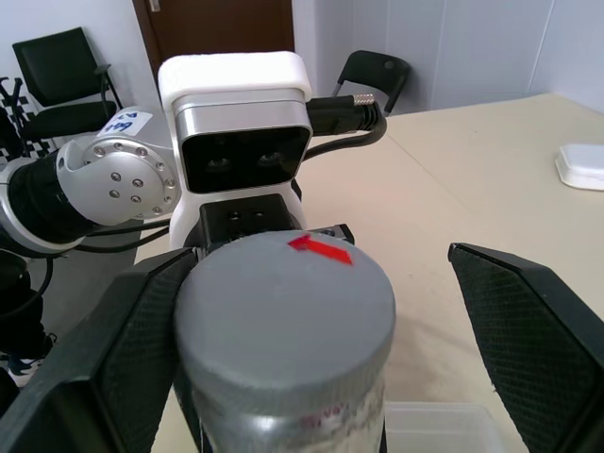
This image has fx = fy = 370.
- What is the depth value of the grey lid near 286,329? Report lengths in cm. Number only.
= 7.2
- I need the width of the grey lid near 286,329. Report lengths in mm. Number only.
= 45
